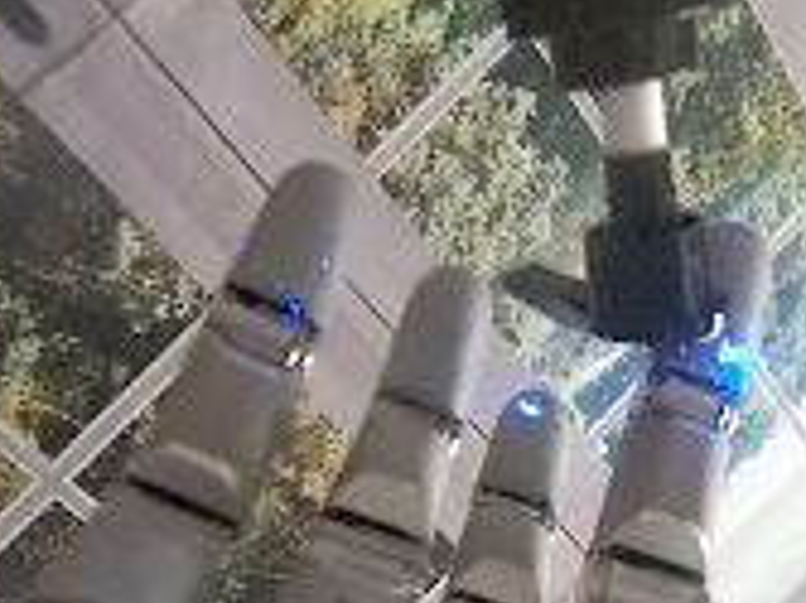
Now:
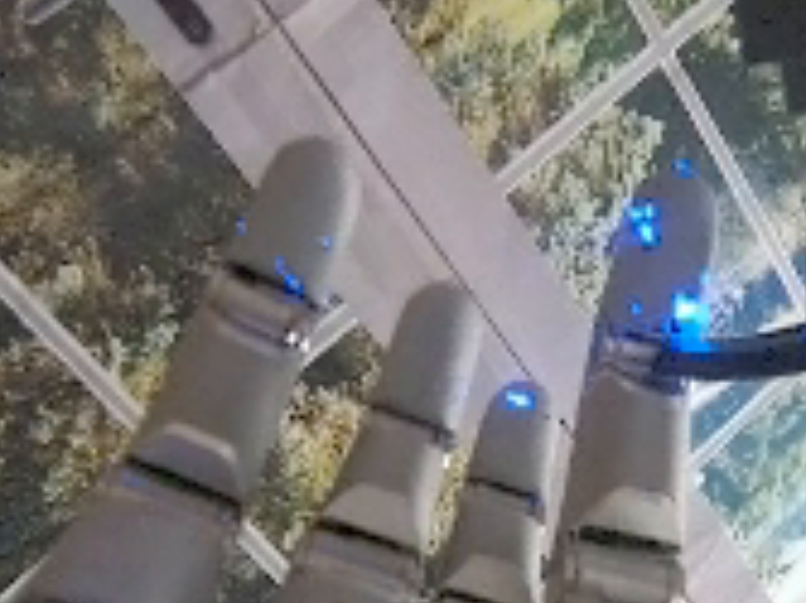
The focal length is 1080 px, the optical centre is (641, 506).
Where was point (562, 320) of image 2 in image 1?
hidden
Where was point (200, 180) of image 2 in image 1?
[49, 186]
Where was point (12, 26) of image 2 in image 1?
out of view
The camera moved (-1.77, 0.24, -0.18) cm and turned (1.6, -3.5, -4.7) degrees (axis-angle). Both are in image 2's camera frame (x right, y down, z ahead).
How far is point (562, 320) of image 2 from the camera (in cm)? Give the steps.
In image 1: hidden, so can't triangulate
Depth by eye ≈ 60.6 cm
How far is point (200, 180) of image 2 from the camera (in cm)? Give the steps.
In image 1: (49, 186)
Lens distortion: small, but non-square pixels can throw off triangulation
Depth by eye ≈ 51.6 cm
